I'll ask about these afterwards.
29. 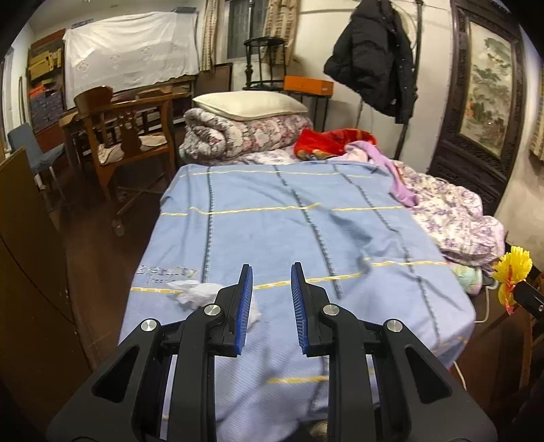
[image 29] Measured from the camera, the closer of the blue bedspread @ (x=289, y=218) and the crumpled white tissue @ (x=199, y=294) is the crumpled white tissue.
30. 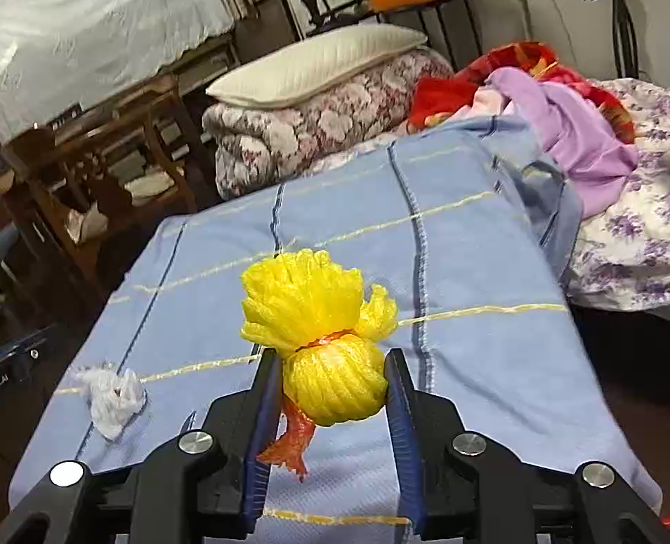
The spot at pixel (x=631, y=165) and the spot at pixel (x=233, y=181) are 1094 millimetres apart.
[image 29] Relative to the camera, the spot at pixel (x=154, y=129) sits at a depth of 2376 millimetres.
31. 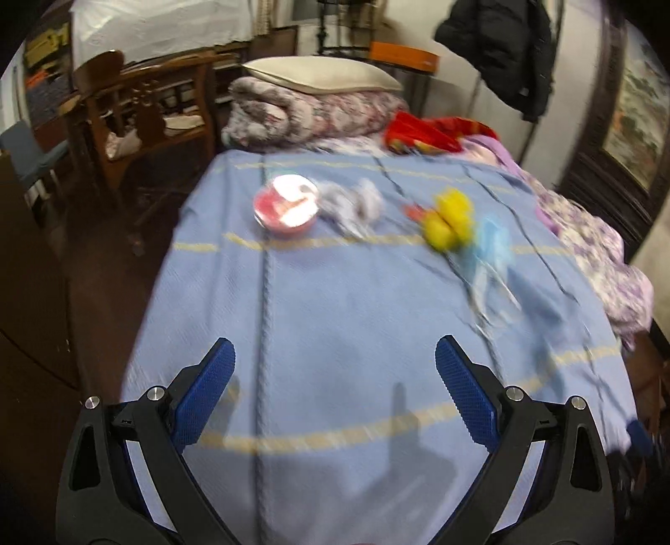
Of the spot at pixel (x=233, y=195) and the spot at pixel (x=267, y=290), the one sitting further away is the spot at pixel (x=233, y=195).
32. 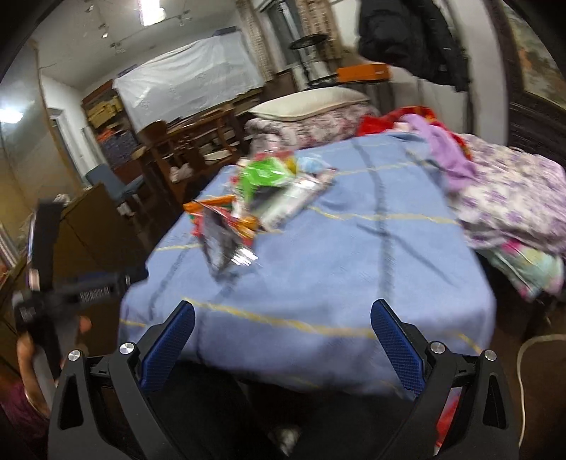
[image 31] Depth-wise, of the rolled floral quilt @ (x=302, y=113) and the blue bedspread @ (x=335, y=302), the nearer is the blue bedspread.
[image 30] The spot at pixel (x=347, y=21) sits 1662 millimetres from the camera.
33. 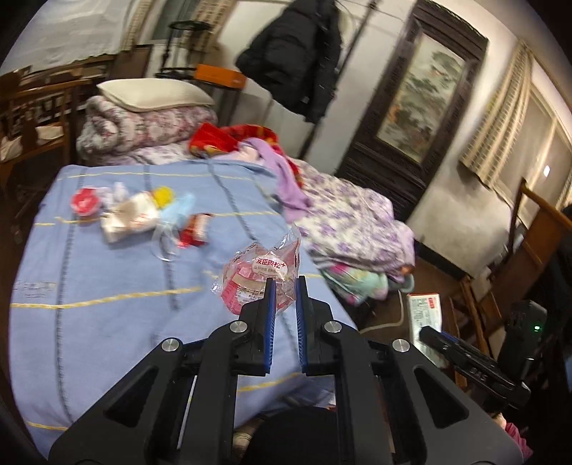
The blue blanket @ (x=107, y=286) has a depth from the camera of 199 millimetres.
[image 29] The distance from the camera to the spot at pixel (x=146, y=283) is 225 millimetres.
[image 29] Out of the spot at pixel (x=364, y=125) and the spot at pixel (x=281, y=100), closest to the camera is the spot at pixel (x=281, y=100).
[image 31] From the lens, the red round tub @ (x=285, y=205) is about 209 millimetres away.
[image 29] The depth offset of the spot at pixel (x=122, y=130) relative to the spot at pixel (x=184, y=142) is -469 millimetres.
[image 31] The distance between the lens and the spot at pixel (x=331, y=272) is 204 millimetres.
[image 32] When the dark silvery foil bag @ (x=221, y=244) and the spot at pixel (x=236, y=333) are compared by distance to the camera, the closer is the spot at pixel (x=236, y=333).
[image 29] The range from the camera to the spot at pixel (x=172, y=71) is 2184 millimetres.
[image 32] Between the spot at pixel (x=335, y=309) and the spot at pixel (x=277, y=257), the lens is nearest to the spot at pixel (x=335, y=309).
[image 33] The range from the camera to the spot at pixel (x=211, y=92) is 1502 millimetres.
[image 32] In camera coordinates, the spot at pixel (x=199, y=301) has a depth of 224 millimetres.
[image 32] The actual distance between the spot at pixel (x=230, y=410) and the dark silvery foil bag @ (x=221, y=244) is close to 217 millimetres.
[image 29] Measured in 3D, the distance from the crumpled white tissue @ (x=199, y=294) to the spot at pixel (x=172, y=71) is 3208 millimetres.
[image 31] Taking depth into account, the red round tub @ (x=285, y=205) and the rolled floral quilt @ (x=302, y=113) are 691 millimetres apart.
